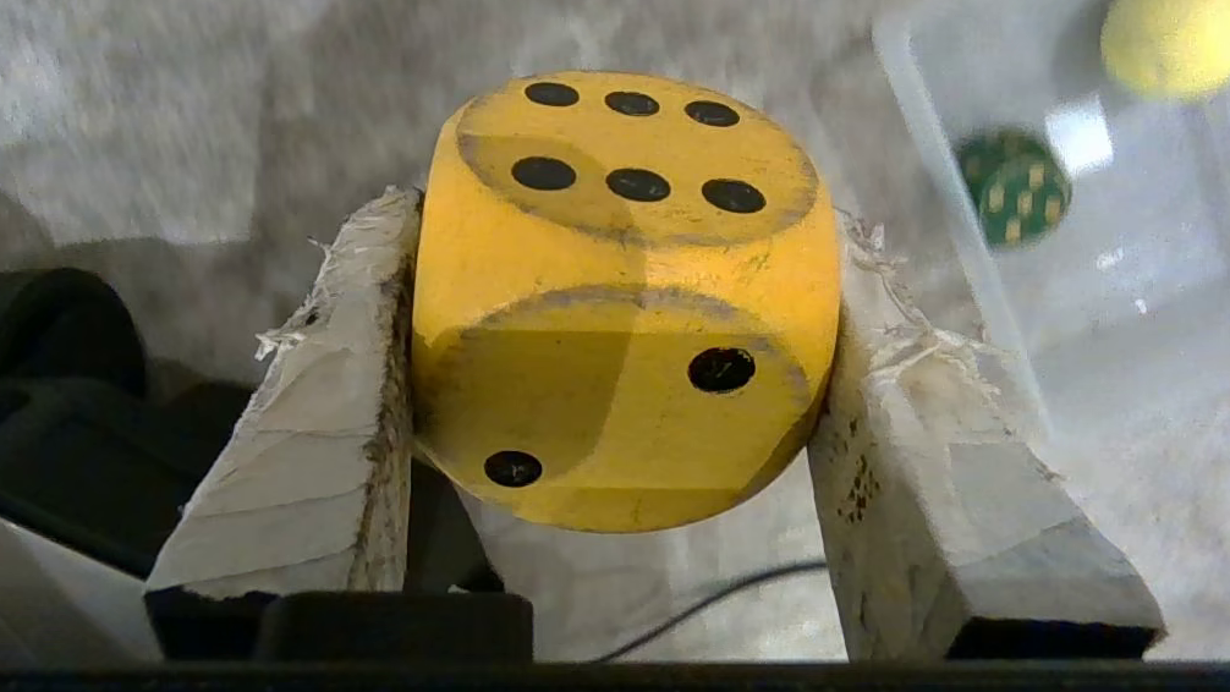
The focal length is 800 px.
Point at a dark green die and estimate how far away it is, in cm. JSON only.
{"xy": [1011, 186], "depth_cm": 40.8}
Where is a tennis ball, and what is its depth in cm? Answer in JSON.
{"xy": [1184, 25], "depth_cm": 37.2}
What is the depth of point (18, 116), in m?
0.471
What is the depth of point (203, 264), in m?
0.504
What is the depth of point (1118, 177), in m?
0.454
